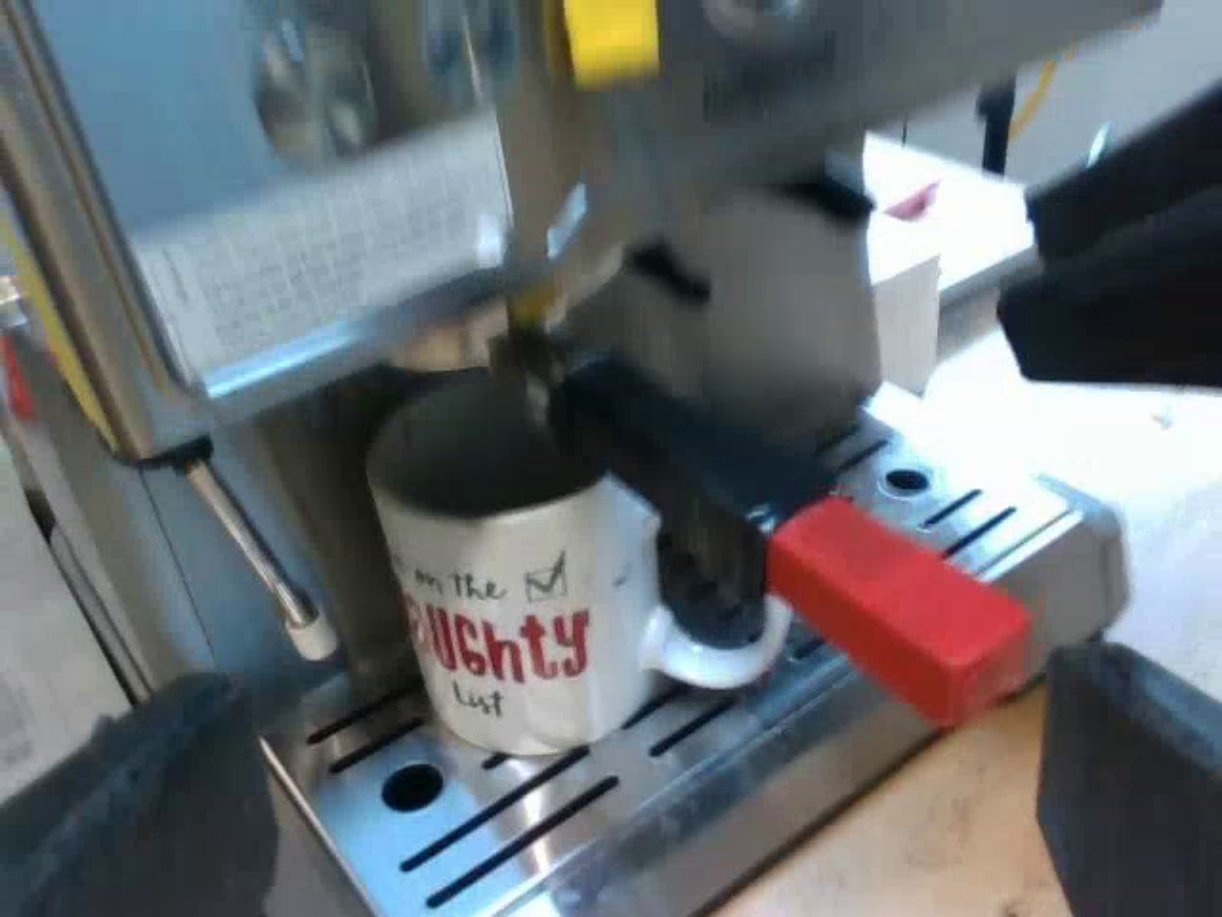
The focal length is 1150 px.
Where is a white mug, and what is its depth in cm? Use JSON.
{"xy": [524, 553], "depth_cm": 31.6}
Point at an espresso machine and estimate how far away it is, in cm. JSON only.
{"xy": [291, 205], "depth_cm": 20.0}
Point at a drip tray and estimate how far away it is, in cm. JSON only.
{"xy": [655, 820], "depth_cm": 34.4}
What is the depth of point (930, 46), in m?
0.283
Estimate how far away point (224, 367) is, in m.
0.207
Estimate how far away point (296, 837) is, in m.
0.350
